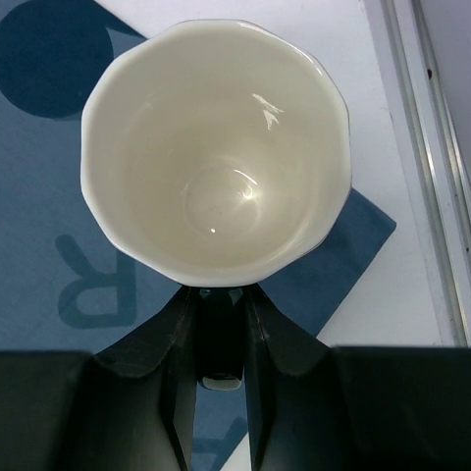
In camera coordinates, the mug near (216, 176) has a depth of 14.7 centimetres.
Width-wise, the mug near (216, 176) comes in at 8.0 centimetres.
